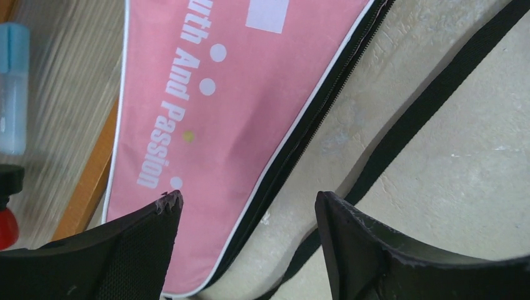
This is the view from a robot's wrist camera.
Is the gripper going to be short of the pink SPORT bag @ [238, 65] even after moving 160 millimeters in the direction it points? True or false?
false
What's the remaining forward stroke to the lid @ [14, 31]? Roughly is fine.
I'd say 0.15 meters.
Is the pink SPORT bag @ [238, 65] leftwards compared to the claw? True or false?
true
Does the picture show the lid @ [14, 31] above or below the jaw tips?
In the picture, the lid @ [14, 31] is above the jaw tips.
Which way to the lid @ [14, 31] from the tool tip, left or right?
Going by the photo, left.
